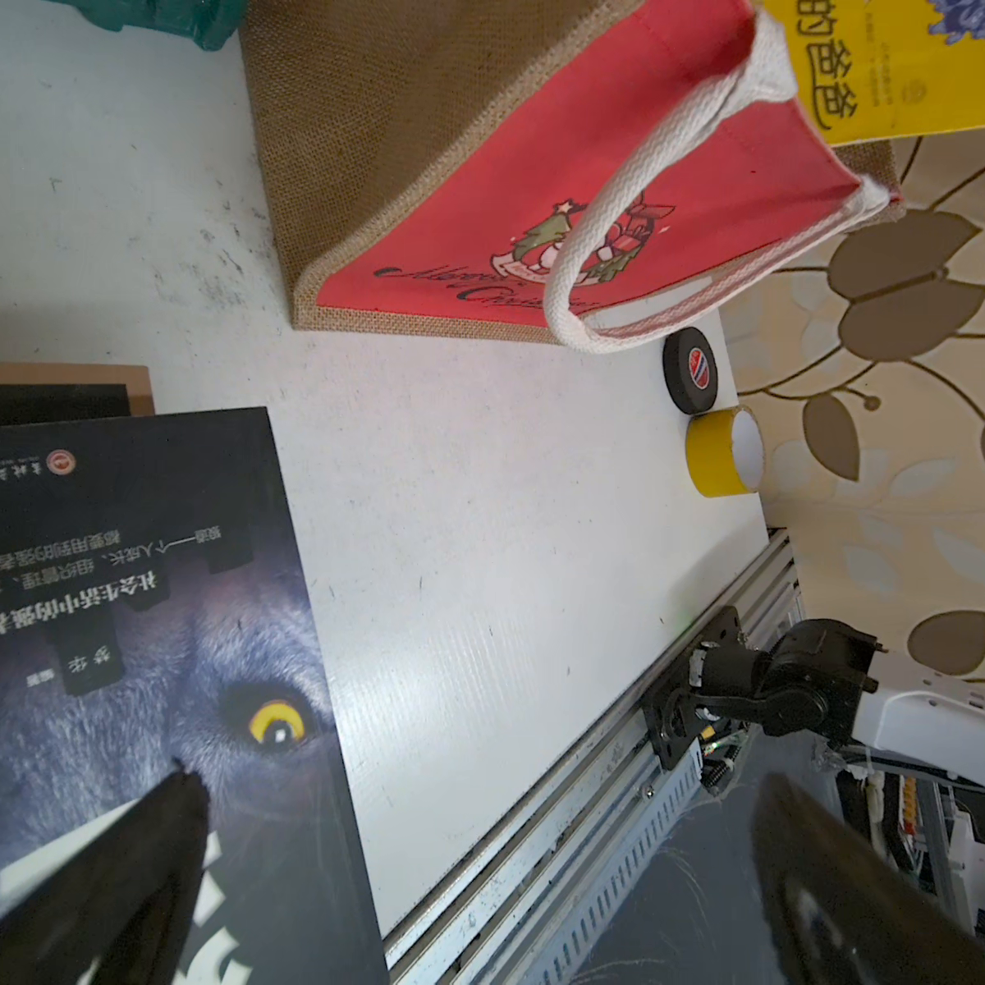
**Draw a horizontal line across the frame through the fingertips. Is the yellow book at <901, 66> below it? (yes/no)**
No.

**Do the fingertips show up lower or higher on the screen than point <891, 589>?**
The fingertips are lower in the picture.

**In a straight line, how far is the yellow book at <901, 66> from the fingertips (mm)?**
The yellow book at <901, 66> is 333 millimetres away.

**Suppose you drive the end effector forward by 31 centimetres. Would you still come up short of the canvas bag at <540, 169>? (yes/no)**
No.

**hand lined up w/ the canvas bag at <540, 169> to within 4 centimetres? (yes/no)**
No.

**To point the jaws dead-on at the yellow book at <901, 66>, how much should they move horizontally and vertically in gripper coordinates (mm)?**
You'd move 189 millimetres right and 136 millimetres up.

